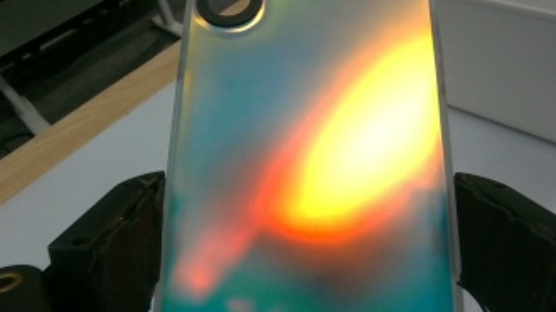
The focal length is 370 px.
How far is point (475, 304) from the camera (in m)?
0.208
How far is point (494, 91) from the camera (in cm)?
26.4
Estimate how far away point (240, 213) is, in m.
0.083
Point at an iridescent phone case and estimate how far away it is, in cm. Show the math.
Location: (305, 299)
Endpoints: (169, 182), (447, 182)
Apparent size = 447 − 169 = 278 px
Actual size ≈ 6.4 cm
Distance = focal length × actual size ÷ apparent size = 370 × 6.4 ÷ 278 = 8.5 cm
